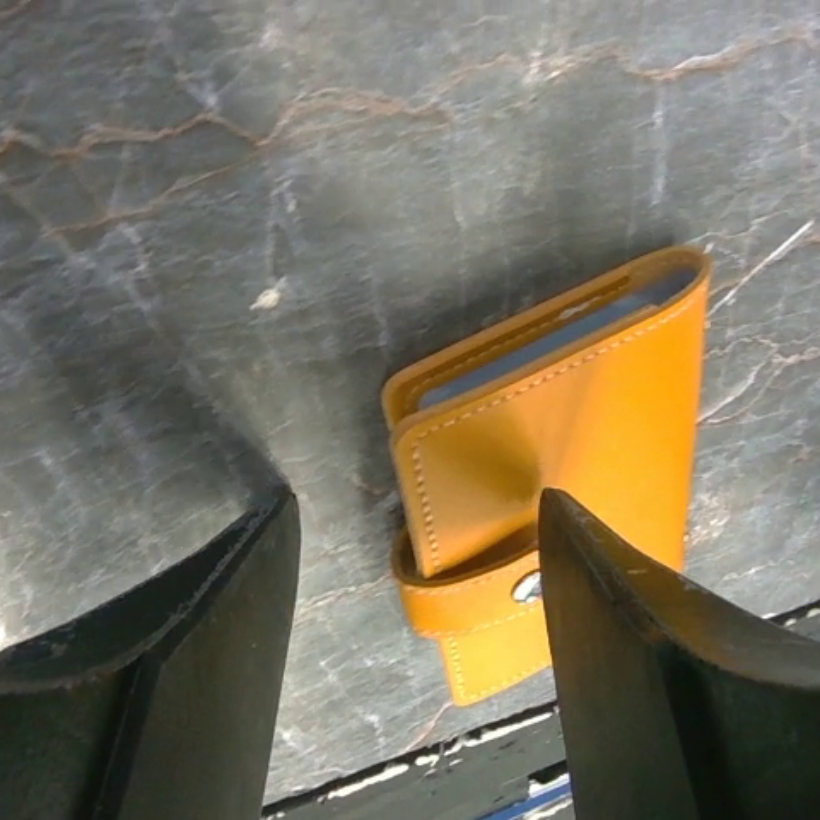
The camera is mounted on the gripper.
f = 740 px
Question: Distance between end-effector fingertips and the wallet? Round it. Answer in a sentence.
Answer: The wallet is located 3 centimetres from the end effector's fingertips.

